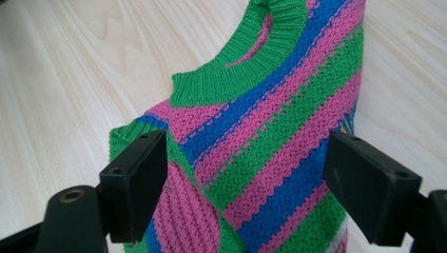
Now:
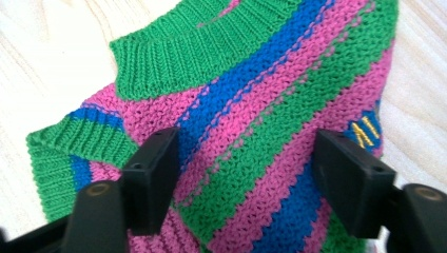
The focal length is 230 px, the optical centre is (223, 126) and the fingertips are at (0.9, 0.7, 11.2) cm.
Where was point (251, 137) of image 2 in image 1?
[256, 140]
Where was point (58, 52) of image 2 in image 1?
[130, 80]
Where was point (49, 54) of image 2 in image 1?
[124, 81]
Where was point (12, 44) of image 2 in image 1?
[103, 76]
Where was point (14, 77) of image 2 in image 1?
[102, 96]
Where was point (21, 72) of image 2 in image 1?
[107, 93]
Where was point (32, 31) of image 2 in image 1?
[116, 67]
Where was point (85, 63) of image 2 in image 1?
[147, 87]
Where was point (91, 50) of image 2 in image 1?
[151, 78]
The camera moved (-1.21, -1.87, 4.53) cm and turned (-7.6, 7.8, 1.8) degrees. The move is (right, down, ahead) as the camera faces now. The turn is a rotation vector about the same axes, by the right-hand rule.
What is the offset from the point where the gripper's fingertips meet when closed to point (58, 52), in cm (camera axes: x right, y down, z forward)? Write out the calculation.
Same point in image 1: (130, 80)
Lens distortion: small
Corrected for the turn = (130, 80) rotated by (7.6, -7.8, -1.8) degrees = (85, 46)
Disparity in x = 85 - 58 = 27 px
Pixels from centre = 85 - 223 = -138 px
Depth = (focal length * move right - pixels from centre * move ahead) / disparity = (230 * (-1.21) - (-138) * 4.53) / 27 = (-278.3 - (-625.14)) / 27 = 346.84 / 27 = 12.8 cm
Right of the camera = (x - centre x) * depth / focal length = (58 - 223) * 12.8 / 230 = -9.2 cm
Down from the camera = (y - centre y) * depth / focal length = (52 - 126) * 12.8 / 230 = -4.1 cm
Offset = (right, down, depth) - fingertips = (-9.2, -4.1, 12.8) - (0.9, 0.7, 11.2) = (-10.1, -4.8, 1.6) cm
Between the fingers? no
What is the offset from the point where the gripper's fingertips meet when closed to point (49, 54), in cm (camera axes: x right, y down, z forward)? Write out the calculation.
Same point in image 1: (124, 81)
Lens distortion: small, but there's too little parallax to triangulate reliably
Depth ≈ 12.1 cm
Right of the camera = (x - centre x) * depth / focal length = (49 - 223) * 12.1 / 230 = -9.2 cm
Down from the camera = (y - centre y) * depth / focal length = (54 - 126) * 12.1 / 230 = -3.8 cm
Offset = (right, down, depth) - fingertips = (-9.2, -3.8, 12.1) - (0.9, 0.7, 11.2) = (-10.1, -4.5, 0.9) cm
Between the fingers? no
